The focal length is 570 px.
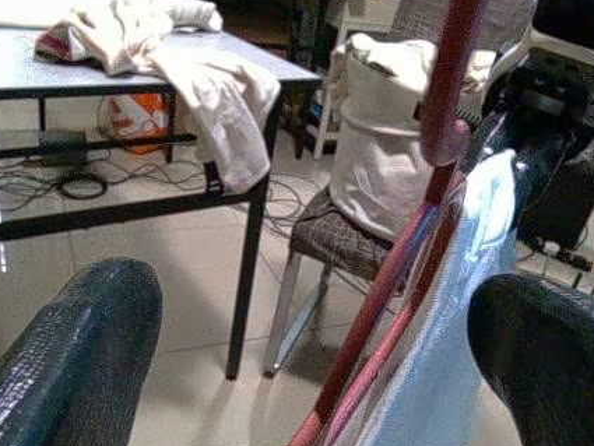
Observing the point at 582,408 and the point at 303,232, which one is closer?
the point at 582,408

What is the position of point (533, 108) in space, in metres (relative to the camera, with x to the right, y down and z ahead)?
(0.108, -0.052, 0.266)

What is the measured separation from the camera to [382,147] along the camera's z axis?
3.463 ft

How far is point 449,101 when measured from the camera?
5.76 inches

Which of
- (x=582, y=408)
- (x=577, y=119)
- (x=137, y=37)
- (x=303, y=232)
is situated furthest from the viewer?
(x=303, y=232)

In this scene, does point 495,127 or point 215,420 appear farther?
point 215,420

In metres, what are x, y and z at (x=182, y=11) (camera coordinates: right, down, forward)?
(-0.219, -0.400, 1.082)

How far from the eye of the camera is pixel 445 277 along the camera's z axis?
7.16 inches

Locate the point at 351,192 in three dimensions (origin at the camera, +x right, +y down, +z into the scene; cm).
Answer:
(10.7, -5.9, 113.9)

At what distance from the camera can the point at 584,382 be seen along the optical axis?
0.236ft

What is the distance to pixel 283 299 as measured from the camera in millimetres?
1201

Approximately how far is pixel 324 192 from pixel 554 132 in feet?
3.266

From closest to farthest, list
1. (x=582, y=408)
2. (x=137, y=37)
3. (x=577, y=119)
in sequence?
1. (x=582, y=408)
2. (x=577, y=119)
3. (x=137, y=37)

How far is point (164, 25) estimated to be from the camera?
2.942 ft

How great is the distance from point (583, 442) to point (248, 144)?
83.2 centimetres

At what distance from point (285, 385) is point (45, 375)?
1.253 m

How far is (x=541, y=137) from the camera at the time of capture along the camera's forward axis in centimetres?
26.1

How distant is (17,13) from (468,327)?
3.372ft

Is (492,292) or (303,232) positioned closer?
(492,292)

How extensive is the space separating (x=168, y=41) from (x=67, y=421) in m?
1.065

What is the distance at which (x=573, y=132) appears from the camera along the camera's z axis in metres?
0.266

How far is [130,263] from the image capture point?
0.309ft

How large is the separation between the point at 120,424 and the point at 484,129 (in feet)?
0.743
